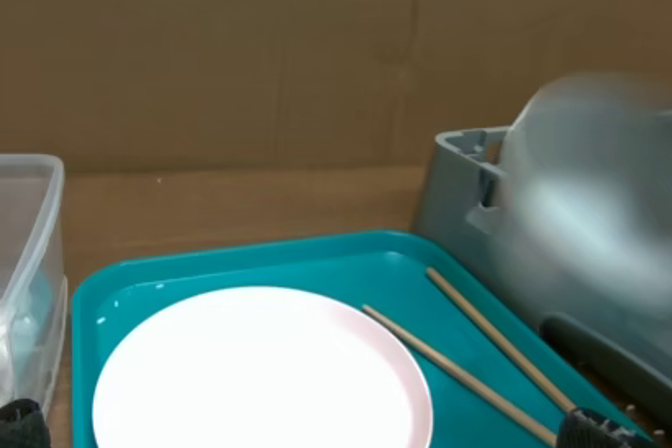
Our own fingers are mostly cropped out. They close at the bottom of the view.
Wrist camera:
Measured from the fingertips, the plate seen at (263, 404) is 9.0 inches away.
